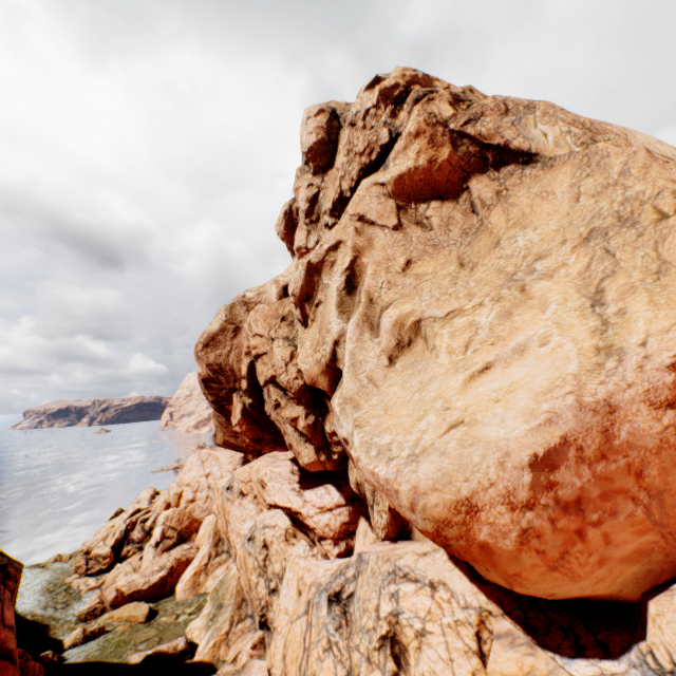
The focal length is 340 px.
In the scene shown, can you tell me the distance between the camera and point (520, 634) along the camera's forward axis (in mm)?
7062

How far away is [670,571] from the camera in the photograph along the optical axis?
6863mm

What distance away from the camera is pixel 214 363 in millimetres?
28922

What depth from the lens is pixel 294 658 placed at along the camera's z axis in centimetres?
967

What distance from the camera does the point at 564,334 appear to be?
7.50 metres

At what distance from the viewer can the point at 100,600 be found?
2722 cm

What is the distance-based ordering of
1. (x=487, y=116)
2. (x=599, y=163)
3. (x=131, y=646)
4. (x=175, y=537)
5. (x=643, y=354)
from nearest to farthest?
(x=643, y=354) < (x=599, y=163) < (x=487, y=116) < (x=131, y=646) < (x=175, y=537)

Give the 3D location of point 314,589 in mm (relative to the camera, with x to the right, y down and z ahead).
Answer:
(-769, 8152, 10938)

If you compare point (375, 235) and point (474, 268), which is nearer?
point (474, 268)

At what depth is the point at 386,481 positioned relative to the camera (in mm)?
6738

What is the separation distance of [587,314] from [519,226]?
201 inches

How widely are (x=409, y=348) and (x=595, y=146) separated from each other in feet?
36.9

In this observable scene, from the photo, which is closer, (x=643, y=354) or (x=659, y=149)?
(x=643, y=354)

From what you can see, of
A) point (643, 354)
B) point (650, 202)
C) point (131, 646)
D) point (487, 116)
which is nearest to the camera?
point (643, 354)

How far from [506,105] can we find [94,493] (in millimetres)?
82013

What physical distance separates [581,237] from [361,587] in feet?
38.7

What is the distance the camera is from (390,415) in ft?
25.8

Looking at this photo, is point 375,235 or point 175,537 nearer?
point 375,235

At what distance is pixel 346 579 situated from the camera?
1013cm

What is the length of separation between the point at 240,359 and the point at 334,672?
2198 cm

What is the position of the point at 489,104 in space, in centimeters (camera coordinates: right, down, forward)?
(705, -1088, 1572)

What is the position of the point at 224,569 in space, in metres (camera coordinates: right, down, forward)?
(-10.00, 20.43, 29.78)

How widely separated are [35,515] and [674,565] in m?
75.4
